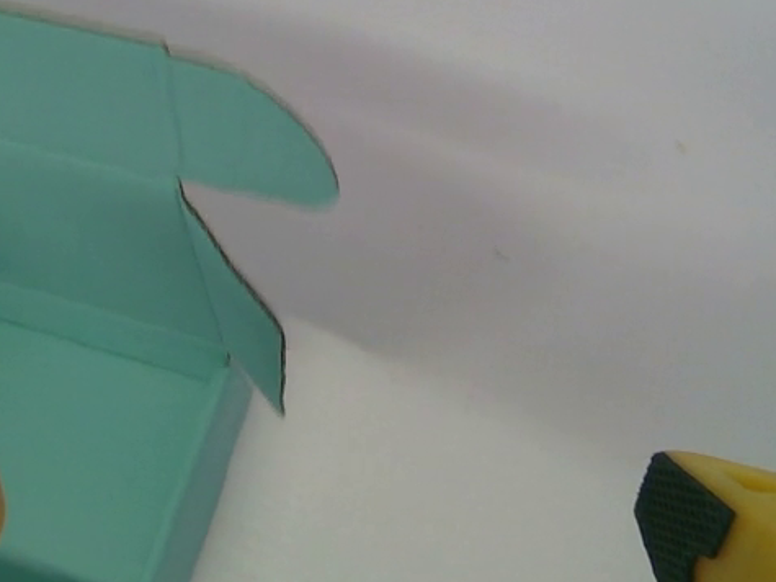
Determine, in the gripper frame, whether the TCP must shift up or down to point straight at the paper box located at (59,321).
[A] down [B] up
[A]
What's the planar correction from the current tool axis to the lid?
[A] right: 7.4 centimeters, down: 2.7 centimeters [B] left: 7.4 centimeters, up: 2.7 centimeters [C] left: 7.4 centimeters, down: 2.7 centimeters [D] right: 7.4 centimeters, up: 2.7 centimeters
[B]
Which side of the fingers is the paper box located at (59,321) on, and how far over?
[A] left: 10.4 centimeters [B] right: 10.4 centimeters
[A]
